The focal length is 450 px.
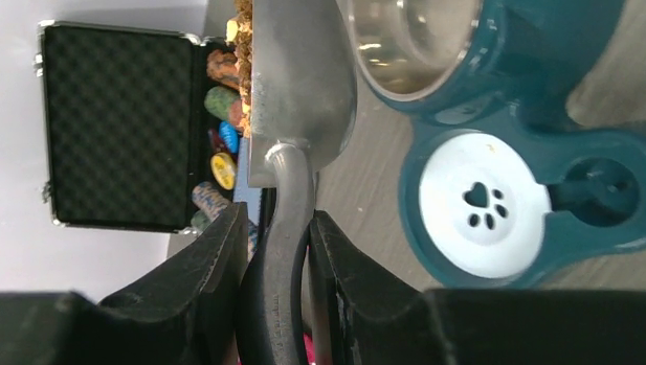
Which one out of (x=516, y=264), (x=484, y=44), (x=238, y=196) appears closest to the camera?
(x=484, y=44)

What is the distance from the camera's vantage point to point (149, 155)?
2.113 ft

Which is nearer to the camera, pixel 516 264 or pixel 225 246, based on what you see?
pixel 225 246

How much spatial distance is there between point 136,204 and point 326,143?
0.582 metres

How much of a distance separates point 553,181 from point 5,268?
0.897m

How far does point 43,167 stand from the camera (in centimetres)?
69.9

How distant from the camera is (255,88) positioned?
144 millimetres

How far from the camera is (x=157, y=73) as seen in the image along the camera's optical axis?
0.603 meters

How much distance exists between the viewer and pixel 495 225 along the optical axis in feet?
0.951

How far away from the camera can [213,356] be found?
0.082m

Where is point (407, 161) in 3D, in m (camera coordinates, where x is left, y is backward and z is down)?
(-0.058, -0.322, -0.015)

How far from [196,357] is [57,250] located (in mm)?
896

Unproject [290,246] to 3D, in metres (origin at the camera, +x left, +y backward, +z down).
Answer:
(0.009, -0.121, 0.017)

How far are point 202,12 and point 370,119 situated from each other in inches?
16.18

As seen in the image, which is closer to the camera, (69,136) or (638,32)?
(638,32)

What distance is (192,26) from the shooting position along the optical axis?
0.680 m

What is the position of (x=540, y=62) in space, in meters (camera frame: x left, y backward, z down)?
(-0.109, -0.235, -0.061)

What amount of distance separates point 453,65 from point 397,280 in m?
0.177

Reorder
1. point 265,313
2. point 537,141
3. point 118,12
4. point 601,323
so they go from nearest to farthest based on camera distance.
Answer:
1. point 601,323
2. point 265,313
3. point 537,141
4. point 118,12

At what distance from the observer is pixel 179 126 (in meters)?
0.635

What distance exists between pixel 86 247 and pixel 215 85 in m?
0.489

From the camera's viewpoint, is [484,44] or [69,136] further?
[69,136]

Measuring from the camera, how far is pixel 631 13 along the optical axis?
0.236 meters
